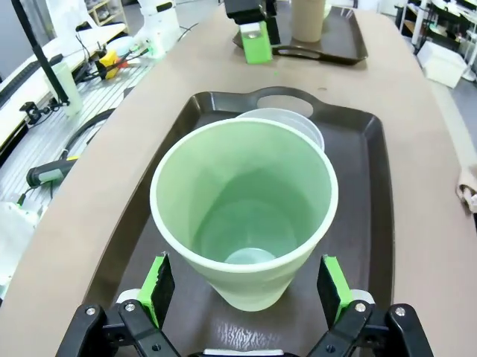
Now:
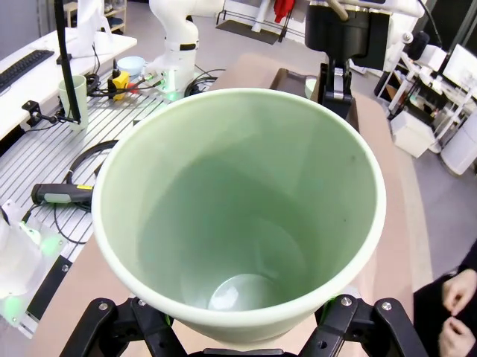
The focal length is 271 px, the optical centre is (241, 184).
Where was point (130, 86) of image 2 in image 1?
[119, 61]
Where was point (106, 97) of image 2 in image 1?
[99, 79]
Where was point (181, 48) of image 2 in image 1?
[158, 10]
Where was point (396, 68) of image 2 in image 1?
[409, 2]
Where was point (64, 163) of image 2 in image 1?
[61, 146]
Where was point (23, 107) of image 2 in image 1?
[20, 109]
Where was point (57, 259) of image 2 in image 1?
hidden
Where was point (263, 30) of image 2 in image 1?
out of view
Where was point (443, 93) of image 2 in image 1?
[461, 15]
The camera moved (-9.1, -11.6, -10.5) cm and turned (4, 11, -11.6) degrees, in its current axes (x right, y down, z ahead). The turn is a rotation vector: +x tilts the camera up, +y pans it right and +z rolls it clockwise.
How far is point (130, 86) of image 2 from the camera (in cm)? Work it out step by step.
In image 1: (119, 61)
Lens distortion: too large to triangulate
Estimated depth: about 82.7 cm
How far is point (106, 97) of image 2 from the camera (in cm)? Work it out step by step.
In image 1: (99, 79)
Lens distortion: too large to triangulate
Estimated depth: about 84.1 cm
